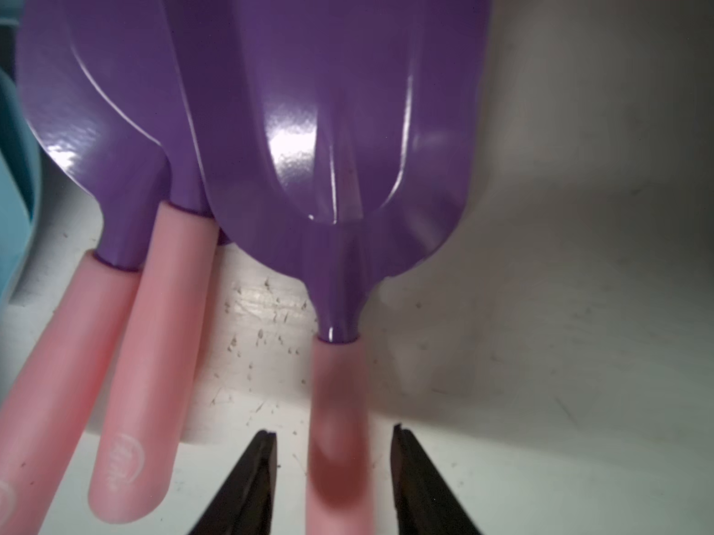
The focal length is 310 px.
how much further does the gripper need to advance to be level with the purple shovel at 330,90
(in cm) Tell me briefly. About 2.4 cm along the axis.
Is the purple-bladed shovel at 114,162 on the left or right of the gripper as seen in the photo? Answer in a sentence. It's left for the purple-bladed shovel at 114,162.
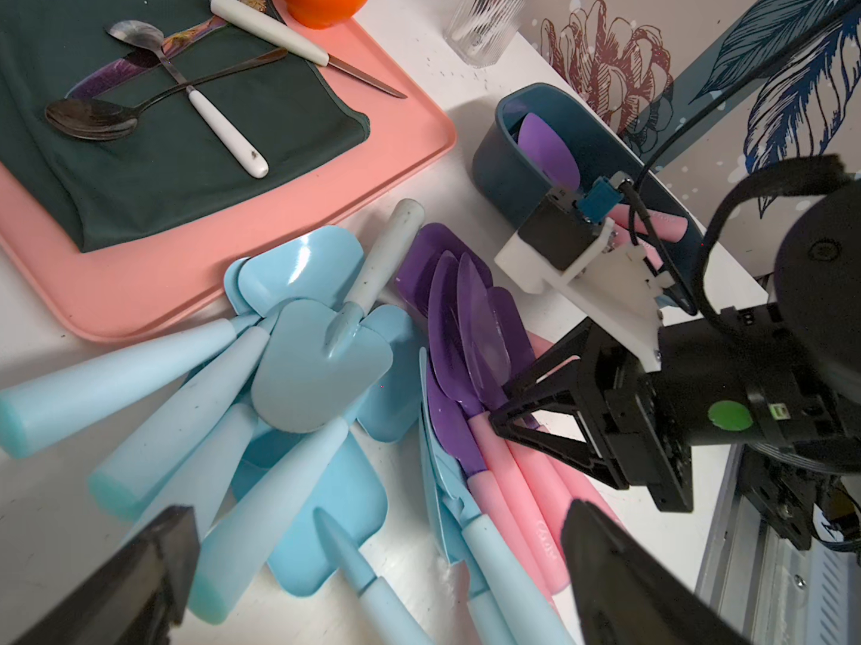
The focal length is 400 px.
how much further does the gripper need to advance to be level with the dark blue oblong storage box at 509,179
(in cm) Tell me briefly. About 32.0 cm along the axis.
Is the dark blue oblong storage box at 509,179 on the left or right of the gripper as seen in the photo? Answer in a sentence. It's right for the dark blue oblong storage box at 509,179.
